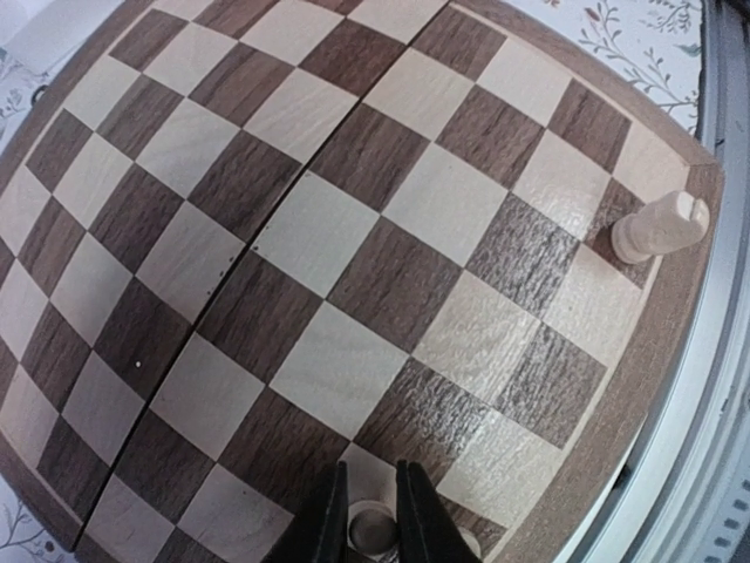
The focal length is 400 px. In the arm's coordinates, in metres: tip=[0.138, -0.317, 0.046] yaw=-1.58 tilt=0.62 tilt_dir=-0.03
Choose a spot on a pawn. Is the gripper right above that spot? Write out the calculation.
Pawn: pixel (673, 222)
Going straight down, the gripper lands at: (371, 462)
Error right in the image ≈ 0.083 m
Error up in the image ≈ 0.065 m
Image right, in the arm's axes = (cos(yaw), sin(yaw)) = (cos(-1.58), sin(-1.58)) = (-0.009, -1.000)
Image up, in the arm's axes = (-sin(yaw), cos(yaw)) = (1.000, -0.009)
Move = error right · image right + error up · image up = 0.083 · (-0.009, -1.000) + 0.065 · (1.000, -0.009) = (0.064, -0.084) m
Goal = tip + move = (0.138, -0.317) + (0.064, -0.084) = (0.202, -0.401) m
Length of the move = √(0.064² + (-0.084)²) = 0.106 m
Lined up (within 0.02 m)? 0.106 ≥ 0.02, so no
